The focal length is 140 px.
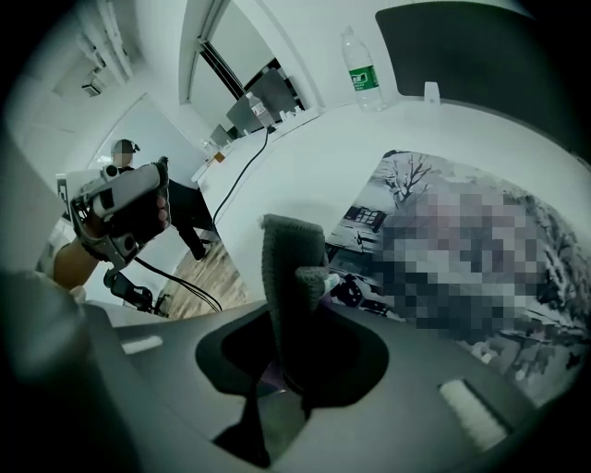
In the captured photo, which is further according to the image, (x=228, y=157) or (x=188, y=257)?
(x=188, y=257)

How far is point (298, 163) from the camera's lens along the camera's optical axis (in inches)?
11.42

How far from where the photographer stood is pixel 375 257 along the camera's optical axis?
0.402ft

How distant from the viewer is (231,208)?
0.34 metres

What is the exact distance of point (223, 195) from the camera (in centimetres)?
44.1

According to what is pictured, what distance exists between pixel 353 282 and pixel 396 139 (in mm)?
252

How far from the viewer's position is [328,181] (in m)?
0.21

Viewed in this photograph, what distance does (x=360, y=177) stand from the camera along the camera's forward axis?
7.18 inches

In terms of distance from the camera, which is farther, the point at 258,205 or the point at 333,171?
the point at 258,205

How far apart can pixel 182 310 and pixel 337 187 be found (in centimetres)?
247.3

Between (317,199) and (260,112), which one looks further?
(260,112)

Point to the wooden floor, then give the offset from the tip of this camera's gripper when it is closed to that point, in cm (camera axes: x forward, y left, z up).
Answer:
[208, 273], offset (148.1, 112.7, -49.6)

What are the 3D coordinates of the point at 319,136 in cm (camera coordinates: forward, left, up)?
(32.4, -6.0, 25.0)

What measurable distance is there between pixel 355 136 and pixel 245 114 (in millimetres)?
938

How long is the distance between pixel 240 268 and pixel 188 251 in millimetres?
2870

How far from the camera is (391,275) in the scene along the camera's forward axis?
10.7 cm

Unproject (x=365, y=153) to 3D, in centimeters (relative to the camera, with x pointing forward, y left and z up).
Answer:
(20.4, -11.7, 13.1)

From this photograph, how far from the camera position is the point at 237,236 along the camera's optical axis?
25.3 cm
